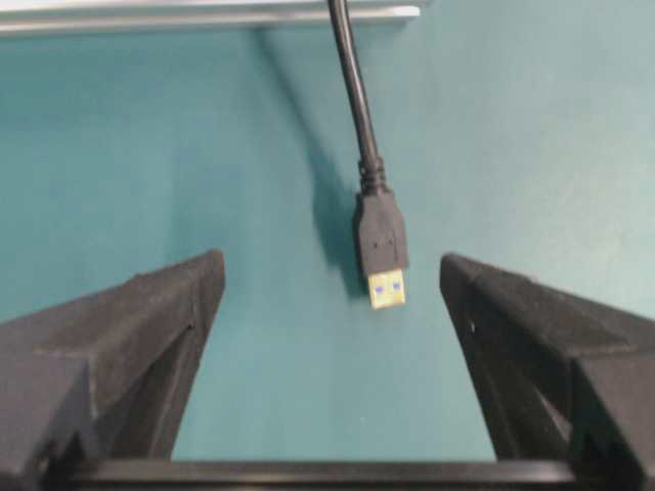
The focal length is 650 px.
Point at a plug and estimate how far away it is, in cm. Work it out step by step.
Location: (379, 219)
Opposite edges: (357, 251), (405, 245)
Apparent span = sqrt((405 - 357)^2 + (251 - 245)^2) = 48 px
Physical span: about 1.6 cm
Distance = focal length * physical span / apparent span = 650 * 1.6 / 48 = 21.7 cm
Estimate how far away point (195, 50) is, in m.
0.21
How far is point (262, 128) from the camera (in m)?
0.22
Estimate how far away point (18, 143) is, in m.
0.20
